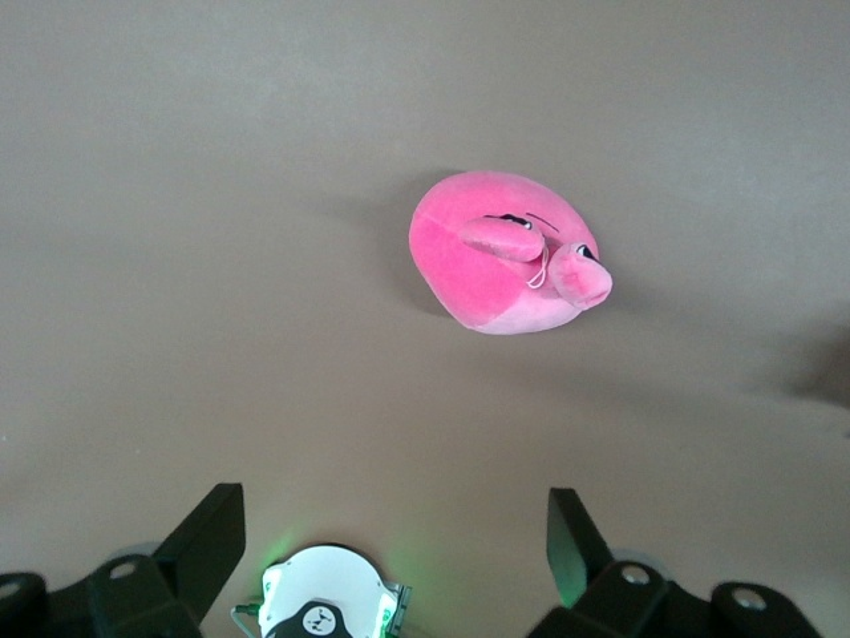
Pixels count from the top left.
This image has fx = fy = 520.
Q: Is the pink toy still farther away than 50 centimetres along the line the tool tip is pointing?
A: No.
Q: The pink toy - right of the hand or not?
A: Yes.
